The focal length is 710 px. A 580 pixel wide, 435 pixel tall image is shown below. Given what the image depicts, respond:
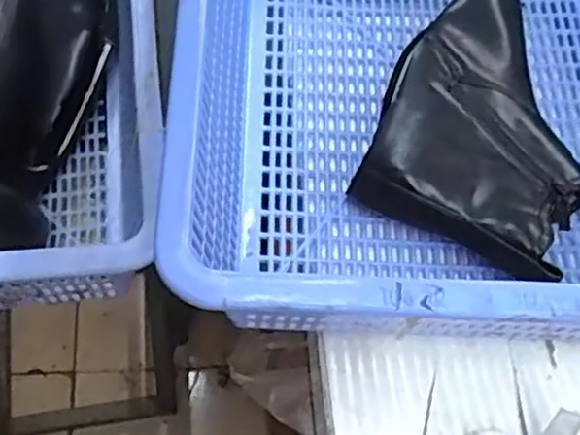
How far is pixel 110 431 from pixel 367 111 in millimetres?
814

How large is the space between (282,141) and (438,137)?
0.12 meters

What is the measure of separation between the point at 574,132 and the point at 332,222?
212mm

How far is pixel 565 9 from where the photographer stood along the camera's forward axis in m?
0.62

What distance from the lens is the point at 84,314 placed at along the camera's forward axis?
1233 mm

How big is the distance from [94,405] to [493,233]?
88.6 cm

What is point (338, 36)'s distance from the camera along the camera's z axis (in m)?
0.60

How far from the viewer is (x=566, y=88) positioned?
589 mm

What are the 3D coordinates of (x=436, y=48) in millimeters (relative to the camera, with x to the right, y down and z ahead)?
(108, -125, 528)

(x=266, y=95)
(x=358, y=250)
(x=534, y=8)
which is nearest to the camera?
(x=358, y=250)

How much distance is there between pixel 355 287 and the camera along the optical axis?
335 millimetres

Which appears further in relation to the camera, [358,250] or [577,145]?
[577,145]

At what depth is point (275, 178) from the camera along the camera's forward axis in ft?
1.73

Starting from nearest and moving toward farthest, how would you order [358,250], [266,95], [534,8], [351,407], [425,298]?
[425,298] → [351,407] → [358,250] → [266,95] → [534,8]

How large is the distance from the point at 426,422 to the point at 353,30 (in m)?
0.33

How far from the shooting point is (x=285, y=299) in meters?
0.33

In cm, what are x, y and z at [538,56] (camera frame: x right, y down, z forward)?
(20.7, -13.4, 60.4)

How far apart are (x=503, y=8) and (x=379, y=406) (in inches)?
12.60

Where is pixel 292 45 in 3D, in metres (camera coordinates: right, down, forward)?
(0.002, -0.144, 0.591)

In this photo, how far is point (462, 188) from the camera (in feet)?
1.61

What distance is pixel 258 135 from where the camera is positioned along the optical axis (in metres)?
0.54

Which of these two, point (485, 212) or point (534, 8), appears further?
point (534, 8)

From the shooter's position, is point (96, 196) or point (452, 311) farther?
point (96, 196)
